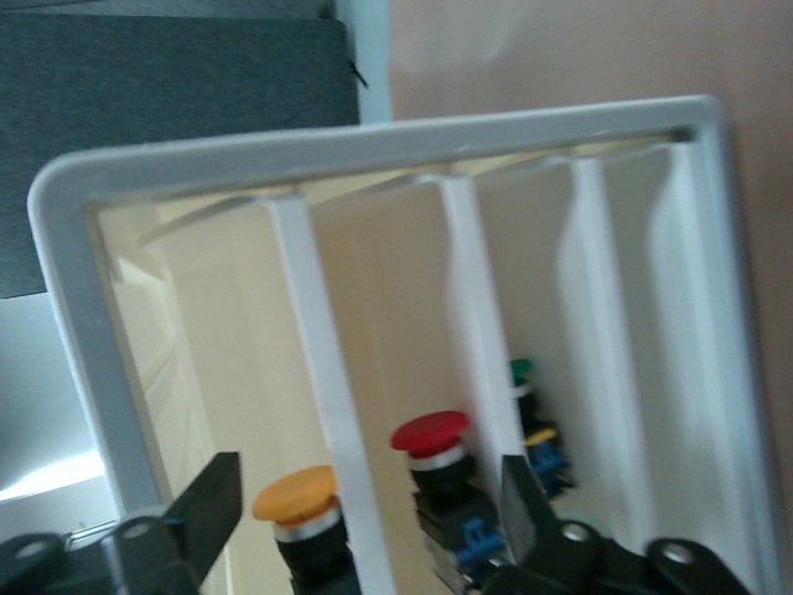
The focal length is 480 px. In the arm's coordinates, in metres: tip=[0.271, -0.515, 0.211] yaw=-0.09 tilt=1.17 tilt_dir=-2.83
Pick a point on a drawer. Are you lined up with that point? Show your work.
Drawer: pixel (373, 149)
Spot straight below the gripper: (751, 342)
Offset right in the picture ≈ -0.046 m
Offset up in the picture ≈ 0.103 m
Picture right, in the arm's axes = (cos(yaw), sin(yaw)) = (cos(-0.09), sin(-0.09)) = (0.996, -0.090)
Picture up, in the arm's axes = (-sin(yaw), cos(yaw)) = (0.090, 0.996)
Move = offset right × picture right + offset up × picture up = -0.046 × (0.996, -0.090) + 0.103 × (0.090, 0.996) = (-0.037, 0.107) m
Target = tip + move = (0.271, -0.515) + (-0.037, 0.107) = (0.234, -0.408) m
Length of the move = √((-0.037)² + 0.107²) = 0.113 m
Lined up (within 0.02 m)? 0.113 ≥ 0.02, so no
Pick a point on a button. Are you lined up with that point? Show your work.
Button: pixel (300, 497)
Spot straight below the gripper: (751, 342)
Offset right in the picture ≈ -0.032 m
Offset up in the picture ≈ -0.028 m
Picture right, in the arm's axes = (cos(yaw), sin(yaw)) = (cos(-0.09), sin(-0.09)) = (0.996, -0.090)
Picture up, in the arm's axes = (-sin(yaw), cos(yaw)) = (0.090, 0.996)
Move = offset right × picture right + offset up × picture up = -0.032 × (0.996, -0.090) + (-0.028) × (0.090, 0.996) = (-0.034, -0.025) m
Target = tip + move = (0.271, -0.515) + (-0.034, -0.025) = (0.237, -0.540) m
Length of the move = √((-0.034)² + (-0.025)²) = 0.042 m
Lined up (within 0.02 m)? 0.042 ≥ 0.02, so no
